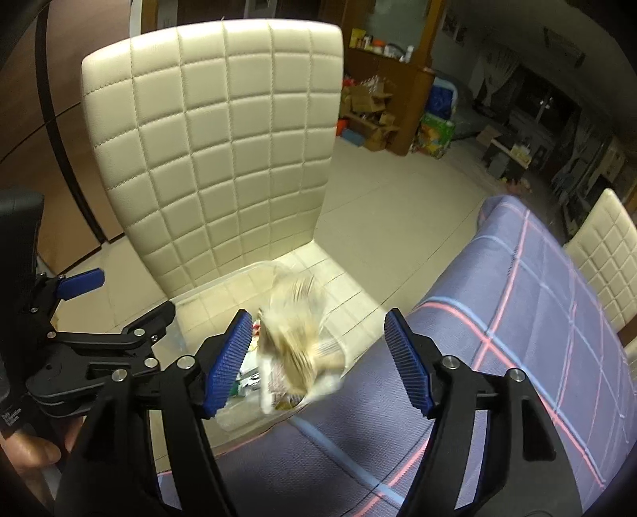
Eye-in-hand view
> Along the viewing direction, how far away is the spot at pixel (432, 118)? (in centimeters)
195.3
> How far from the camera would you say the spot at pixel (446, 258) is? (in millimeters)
1346
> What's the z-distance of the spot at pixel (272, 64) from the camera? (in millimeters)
262
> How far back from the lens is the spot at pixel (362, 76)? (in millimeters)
1793
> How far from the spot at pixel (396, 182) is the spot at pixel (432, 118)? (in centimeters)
98.0
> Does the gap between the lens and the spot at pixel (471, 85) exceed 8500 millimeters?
no
